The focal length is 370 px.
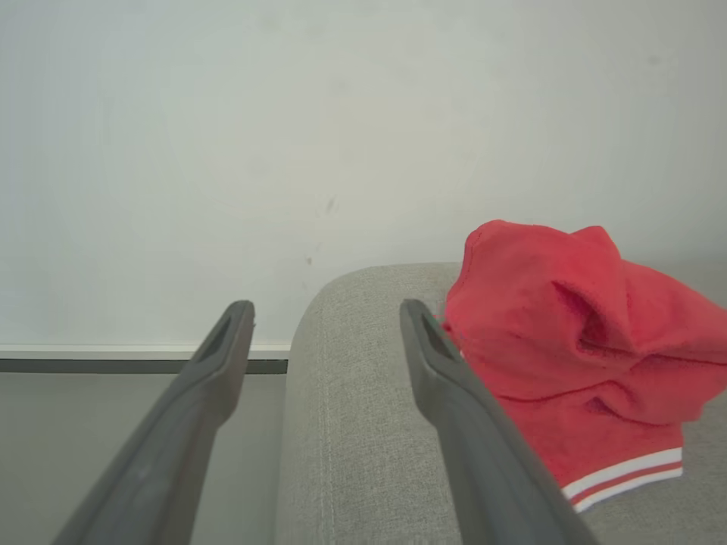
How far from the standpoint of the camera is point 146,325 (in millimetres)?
600

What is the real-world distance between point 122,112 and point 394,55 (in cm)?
32.4

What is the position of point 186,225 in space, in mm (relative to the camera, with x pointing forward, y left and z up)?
(514, 248, 67)

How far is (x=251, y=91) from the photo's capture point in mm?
434

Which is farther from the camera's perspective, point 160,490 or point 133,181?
point 133,181

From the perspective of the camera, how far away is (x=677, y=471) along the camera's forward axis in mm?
195

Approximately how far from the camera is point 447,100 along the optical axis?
1.496 feet

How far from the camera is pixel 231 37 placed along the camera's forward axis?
0.405m

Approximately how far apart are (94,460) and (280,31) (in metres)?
0.649

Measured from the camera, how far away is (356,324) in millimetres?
334

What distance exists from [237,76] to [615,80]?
0.437m

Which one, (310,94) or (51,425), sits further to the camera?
(51,425)

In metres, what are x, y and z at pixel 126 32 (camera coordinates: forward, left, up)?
(0.393, 0.254, 0.259)

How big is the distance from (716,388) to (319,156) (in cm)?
42.8

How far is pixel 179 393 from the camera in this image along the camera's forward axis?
0.256ft

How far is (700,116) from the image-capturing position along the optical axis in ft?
1.580

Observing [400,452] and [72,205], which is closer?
[400,452]

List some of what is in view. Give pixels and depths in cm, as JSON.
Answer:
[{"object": "garment", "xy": [581, 333], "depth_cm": 18.3}]
